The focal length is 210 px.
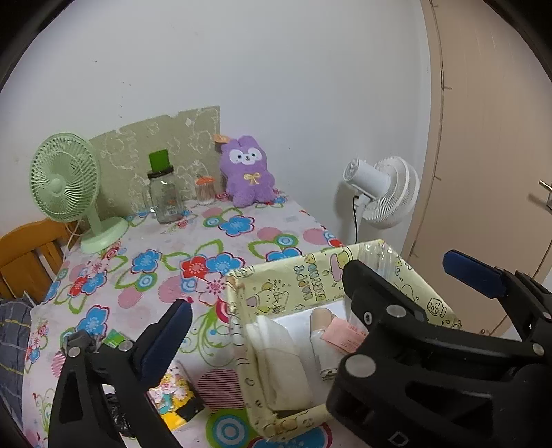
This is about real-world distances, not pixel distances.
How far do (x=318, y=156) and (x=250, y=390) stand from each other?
0.762 meters

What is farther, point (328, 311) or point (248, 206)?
point (248, 206)

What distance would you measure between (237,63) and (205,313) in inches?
25.88

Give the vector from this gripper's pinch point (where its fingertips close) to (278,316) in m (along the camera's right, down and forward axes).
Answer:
(0.001, 0.059, 0.123)

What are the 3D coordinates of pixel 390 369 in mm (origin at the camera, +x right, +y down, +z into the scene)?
(26, 30, 38)

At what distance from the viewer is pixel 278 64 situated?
0.497m

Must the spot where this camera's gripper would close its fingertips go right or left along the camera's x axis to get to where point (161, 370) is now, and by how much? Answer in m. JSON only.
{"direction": "left", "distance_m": 0.050}

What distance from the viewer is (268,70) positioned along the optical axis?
50.1cm

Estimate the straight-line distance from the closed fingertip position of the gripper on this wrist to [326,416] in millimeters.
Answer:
87

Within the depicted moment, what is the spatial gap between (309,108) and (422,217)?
902mm

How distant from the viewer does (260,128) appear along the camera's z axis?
60.4 centimetres

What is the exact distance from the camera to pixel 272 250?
39.9cm

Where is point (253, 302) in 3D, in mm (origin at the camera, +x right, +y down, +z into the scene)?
(-28, 69, 231)

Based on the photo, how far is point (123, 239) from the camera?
0.448 meters

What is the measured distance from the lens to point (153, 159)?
0.422 metres

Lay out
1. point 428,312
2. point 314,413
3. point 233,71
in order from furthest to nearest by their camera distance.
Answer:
point 233,71
point 428,312
point 314,413

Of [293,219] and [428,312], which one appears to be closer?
[428,312]

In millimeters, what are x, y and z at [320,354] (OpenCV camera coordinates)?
(46, 125, 207)

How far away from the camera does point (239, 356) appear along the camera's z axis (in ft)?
0.437

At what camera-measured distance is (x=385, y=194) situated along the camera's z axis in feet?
2.180

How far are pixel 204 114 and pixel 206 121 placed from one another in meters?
0.023

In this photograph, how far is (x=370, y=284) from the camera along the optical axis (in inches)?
3.18

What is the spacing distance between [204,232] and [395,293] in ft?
1.458

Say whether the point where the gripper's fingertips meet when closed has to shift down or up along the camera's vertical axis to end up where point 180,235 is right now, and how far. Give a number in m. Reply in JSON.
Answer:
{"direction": "up", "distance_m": 0.048}

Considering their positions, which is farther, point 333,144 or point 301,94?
point 333,144

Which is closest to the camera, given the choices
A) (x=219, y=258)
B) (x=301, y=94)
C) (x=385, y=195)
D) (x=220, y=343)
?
(x=220, y=343)

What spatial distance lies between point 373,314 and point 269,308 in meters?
0.192
